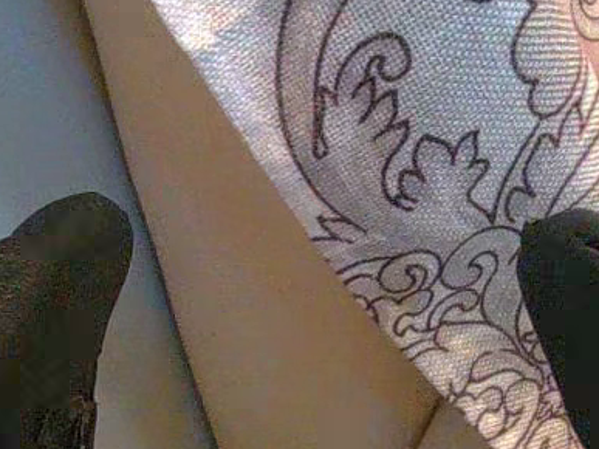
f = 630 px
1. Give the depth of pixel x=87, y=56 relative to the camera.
25.3 cm
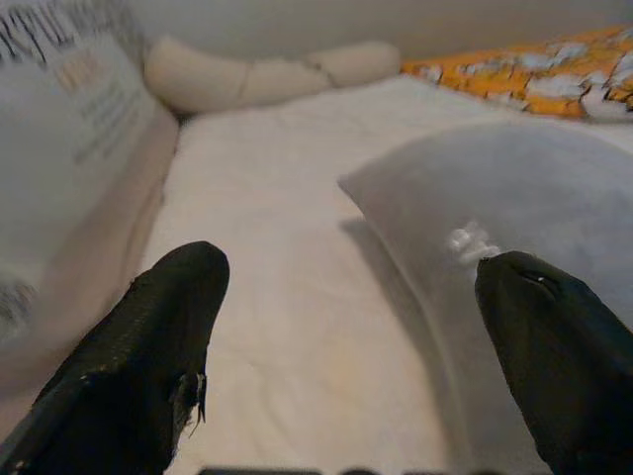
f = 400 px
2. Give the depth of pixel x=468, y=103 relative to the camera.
89.8 cm
